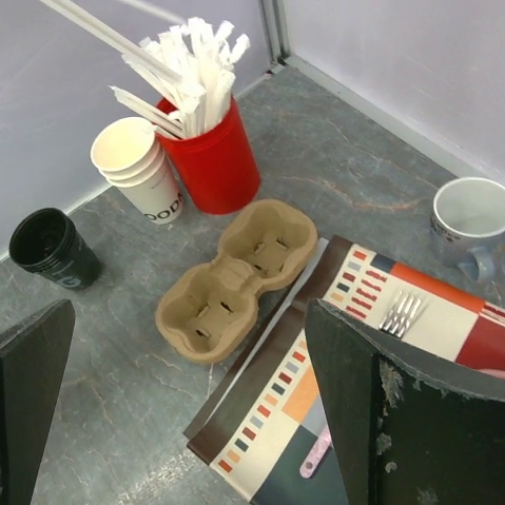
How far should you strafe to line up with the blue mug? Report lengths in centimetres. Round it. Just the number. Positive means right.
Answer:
29
